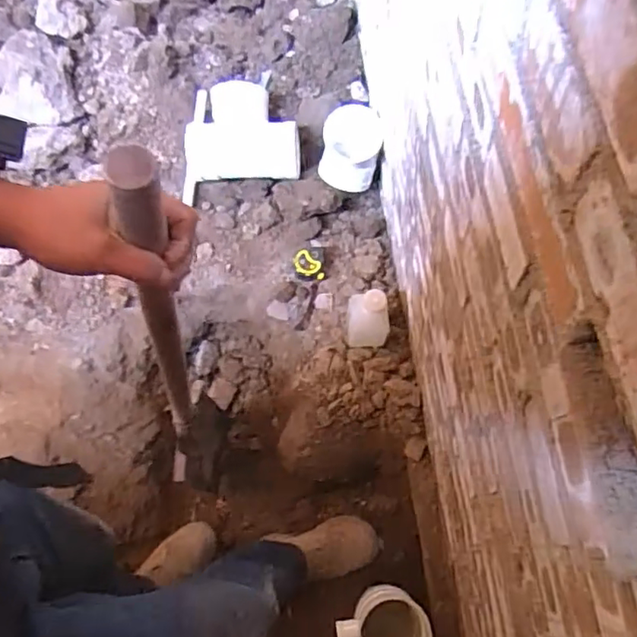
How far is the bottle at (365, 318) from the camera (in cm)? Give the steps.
Edge pixels: (372, 288), (372, 348)
Actual size ≈ 11.9 cm
Size in pixels = 348 - 288 = 60 px
Focal length ≈ 580 px
Distance from the camera = focal length * actual size / size in pixels = 580 * 11.9 / 60 = 115.0 cm
